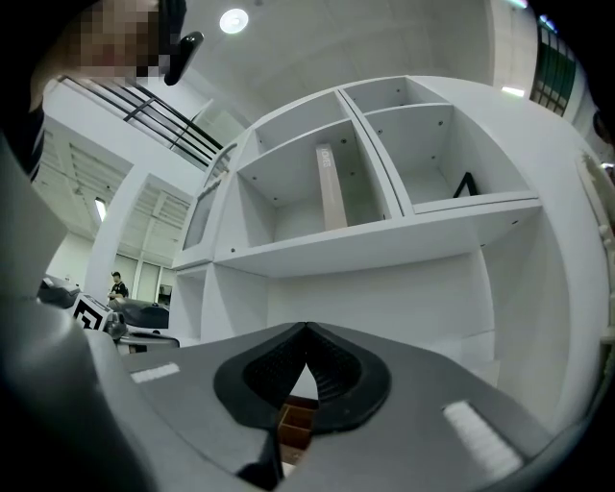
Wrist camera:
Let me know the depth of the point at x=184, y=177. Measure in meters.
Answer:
Approximately 1.459 m
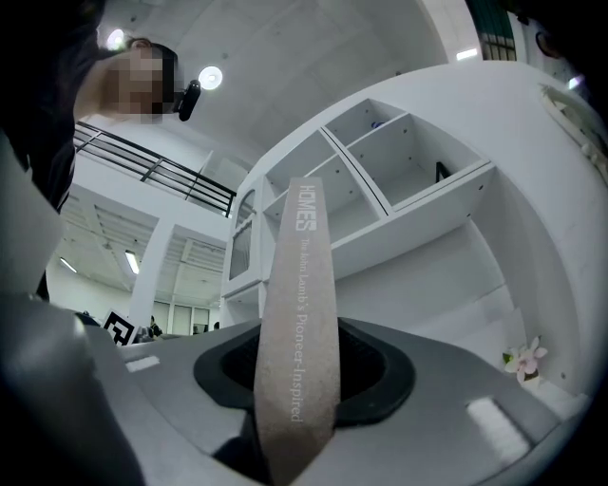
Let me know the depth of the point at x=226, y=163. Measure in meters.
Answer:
Approximately 3.404 m
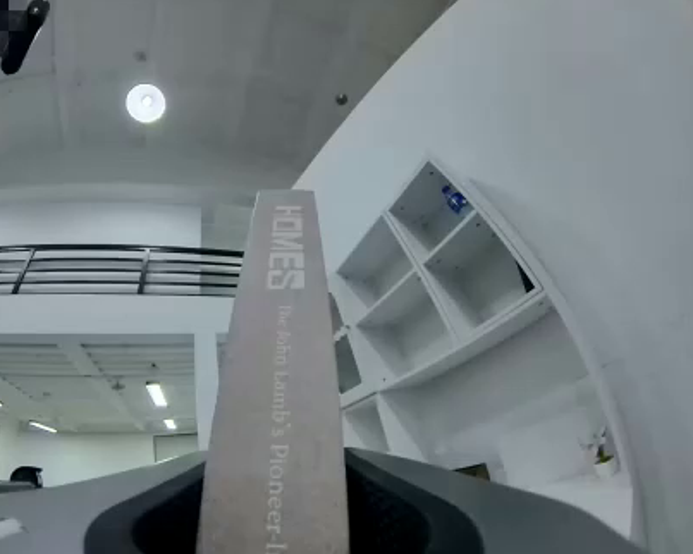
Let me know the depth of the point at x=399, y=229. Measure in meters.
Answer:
Approximately 1.187 m
